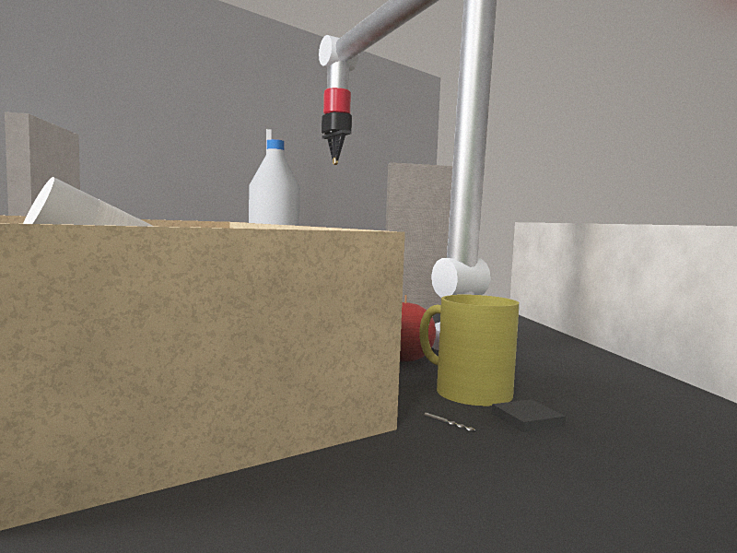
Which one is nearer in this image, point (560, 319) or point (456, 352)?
point (456, 352)

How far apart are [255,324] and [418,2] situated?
0.624 m

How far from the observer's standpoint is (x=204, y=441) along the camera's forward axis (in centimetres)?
35.0

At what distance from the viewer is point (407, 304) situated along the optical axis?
0.657m

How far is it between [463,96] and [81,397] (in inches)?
22.39

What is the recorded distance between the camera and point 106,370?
1.016 feet

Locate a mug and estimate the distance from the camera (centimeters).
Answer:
[473,347], 50.8 centimeters

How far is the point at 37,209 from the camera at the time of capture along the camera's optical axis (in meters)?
0.445

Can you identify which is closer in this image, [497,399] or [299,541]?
[299,541]

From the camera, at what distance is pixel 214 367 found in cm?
34.8

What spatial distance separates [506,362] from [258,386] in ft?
0.857

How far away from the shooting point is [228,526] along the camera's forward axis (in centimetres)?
29.8

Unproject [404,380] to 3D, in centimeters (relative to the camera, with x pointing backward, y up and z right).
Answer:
(-58.8, -11.8, 4.1)

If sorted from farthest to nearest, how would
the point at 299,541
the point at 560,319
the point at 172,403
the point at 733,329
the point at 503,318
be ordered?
the point at 560,319, the point at 733,329, the point at 503,318, the point at 172,403, the point at 299,541

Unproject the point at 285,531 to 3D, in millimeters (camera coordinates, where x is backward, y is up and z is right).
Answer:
(-296, -146, -48)

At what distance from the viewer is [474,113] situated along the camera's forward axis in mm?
677

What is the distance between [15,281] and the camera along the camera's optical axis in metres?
0.279

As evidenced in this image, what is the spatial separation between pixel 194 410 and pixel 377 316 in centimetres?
15.6
